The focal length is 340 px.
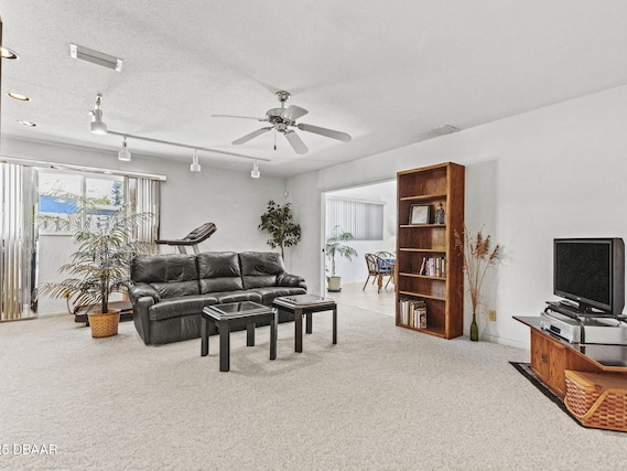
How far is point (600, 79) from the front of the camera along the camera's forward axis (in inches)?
108

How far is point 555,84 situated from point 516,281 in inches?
75.8

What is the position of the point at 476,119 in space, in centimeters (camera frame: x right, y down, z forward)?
(180, -128, 371)

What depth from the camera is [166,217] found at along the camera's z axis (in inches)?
234

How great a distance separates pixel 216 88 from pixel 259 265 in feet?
9.09

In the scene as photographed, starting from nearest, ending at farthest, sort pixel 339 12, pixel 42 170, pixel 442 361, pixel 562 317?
pixel 339 12 < pixel 562 317 < pixel 442 361 < pixel 42 170

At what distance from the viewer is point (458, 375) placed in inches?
111

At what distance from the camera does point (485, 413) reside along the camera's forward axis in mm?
2218

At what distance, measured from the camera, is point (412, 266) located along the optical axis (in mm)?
4705

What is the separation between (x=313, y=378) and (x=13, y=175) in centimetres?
493

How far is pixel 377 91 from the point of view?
302cm

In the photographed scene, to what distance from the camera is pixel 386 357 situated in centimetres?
325

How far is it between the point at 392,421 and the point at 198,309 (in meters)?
2.56

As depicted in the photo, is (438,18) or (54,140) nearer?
(438,18)

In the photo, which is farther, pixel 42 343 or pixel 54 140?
pixel 54 140

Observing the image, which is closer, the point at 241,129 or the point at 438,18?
the point at 438,18

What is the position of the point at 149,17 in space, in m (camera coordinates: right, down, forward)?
(-0.98, -1.30, 2.05)

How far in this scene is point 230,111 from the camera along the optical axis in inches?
140

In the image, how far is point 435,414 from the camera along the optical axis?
2210 mm

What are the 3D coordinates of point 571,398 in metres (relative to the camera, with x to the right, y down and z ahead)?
(1.72, 1.09, 2.23)

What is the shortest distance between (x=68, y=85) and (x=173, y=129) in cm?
125

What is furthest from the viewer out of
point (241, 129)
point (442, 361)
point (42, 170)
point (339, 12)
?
point (42, 170)

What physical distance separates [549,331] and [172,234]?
5.52 m
